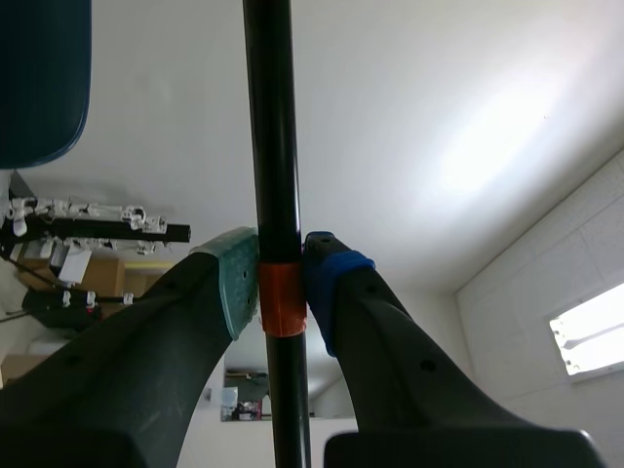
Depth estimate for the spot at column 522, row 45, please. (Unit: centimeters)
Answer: 116.3 centimeters
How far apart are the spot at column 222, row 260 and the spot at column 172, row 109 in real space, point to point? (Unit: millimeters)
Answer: 1343 millimeters
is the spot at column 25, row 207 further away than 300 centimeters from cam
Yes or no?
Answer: no
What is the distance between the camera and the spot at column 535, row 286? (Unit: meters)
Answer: 1.916 meters
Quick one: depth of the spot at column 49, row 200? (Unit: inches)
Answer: 59.3 inches
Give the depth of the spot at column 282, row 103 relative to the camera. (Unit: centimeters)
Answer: 10.3 centimeters
